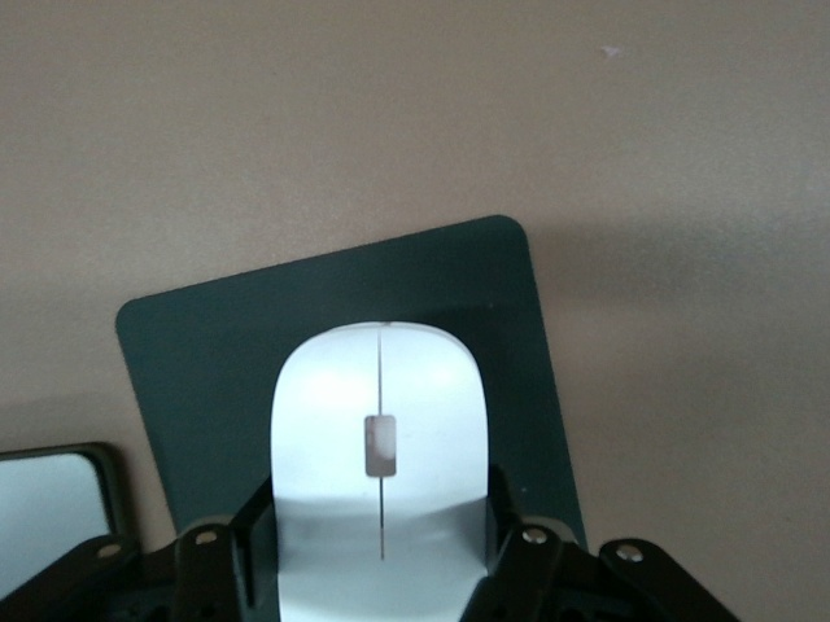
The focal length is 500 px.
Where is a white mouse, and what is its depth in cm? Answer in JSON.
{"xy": [379, 420], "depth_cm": 12.9}
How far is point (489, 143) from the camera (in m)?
0.19
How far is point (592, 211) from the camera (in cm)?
18.8
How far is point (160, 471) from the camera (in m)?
0.20
